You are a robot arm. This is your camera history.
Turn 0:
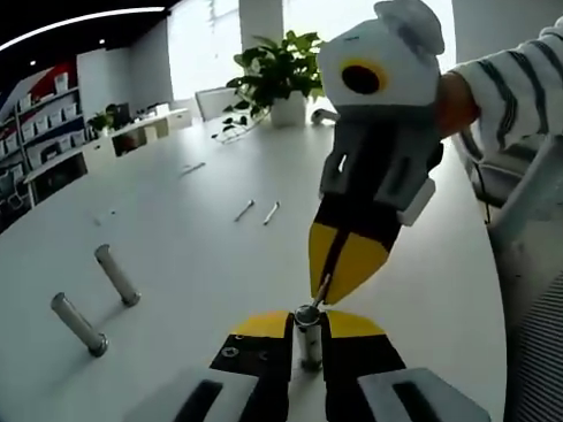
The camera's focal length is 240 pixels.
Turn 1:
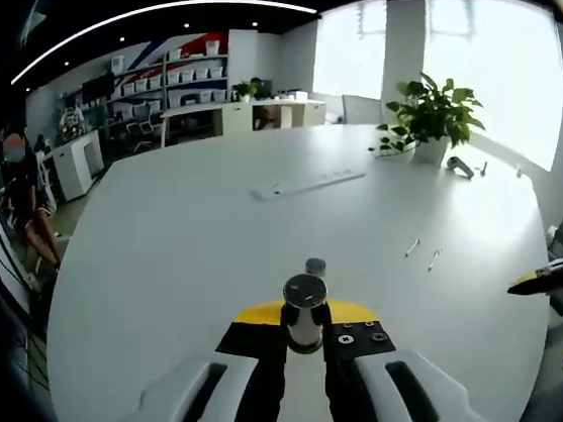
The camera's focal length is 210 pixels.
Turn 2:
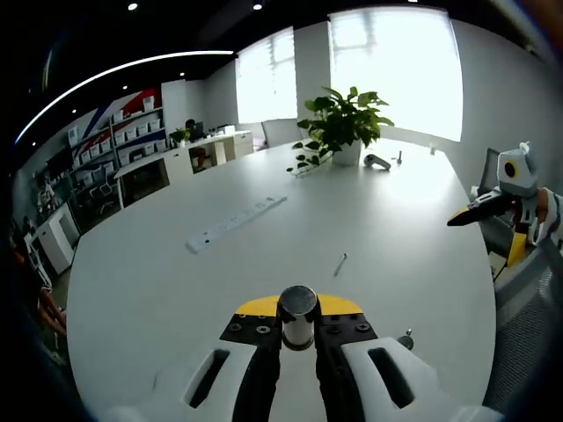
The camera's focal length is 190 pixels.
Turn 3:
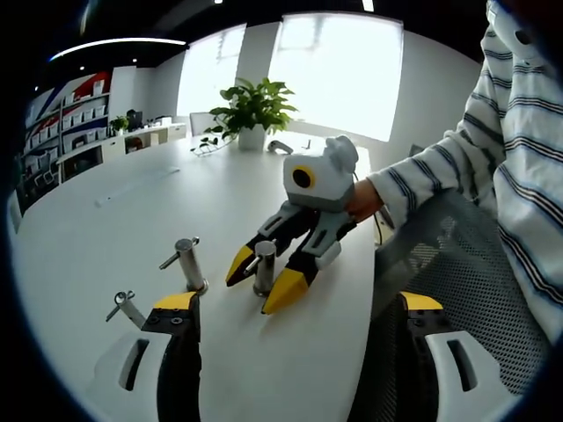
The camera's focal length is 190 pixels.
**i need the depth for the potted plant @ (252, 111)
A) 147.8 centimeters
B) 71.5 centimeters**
B

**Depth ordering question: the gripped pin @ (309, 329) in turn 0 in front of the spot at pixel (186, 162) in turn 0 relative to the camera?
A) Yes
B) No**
A

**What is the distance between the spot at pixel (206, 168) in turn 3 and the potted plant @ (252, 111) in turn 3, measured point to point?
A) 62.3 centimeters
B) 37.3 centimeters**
B

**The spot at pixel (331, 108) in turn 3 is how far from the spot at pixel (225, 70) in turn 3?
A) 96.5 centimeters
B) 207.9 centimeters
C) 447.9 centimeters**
B

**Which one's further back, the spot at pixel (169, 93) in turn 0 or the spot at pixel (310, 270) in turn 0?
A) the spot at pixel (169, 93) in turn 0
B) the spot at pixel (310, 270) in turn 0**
A

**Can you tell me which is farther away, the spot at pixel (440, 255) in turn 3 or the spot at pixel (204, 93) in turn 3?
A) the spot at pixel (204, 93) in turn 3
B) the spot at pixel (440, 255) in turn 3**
A

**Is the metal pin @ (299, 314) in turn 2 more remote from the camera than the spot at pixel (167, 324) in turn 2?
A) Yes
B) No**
B

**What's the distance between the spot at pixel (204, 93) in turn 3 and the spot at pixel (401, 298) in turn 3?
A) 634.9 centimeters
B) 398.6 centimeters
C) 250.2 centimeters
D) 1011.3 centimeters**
B

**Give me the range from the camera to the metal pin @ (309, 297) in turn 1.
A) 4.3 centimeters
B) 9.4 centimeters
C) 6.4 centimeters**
B

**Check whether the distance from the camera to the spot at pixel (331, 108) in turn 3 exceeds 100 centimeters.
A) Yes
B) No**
A

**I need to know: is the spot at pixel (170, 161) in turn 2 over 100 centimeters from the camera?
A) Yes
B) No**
A

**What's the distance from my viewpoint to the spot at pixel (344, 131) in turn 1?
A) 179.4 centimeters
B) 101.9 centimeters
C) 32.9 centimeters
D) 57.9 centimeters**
B

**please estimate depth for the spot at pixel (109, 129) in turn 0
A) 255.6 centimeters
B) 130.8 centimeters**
A

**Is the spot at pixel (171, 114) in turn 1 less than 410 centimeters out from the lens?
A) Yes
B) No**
A

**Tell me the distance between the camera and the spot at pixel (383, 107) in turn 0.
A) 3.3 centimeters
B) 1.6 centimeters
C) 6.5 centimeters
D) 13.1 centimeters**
D

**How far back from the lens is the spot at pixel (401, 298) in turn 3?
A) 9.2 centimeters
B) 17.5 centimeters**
A

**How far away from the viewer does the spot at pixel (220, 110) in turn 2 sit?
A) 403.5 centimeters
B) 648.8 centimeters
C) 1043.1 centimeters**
A

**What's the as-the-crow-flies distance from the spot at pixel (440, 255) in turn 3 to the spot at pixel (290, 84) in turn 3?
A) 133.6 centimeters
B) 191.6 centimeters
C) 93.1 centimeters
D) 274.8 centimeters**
D

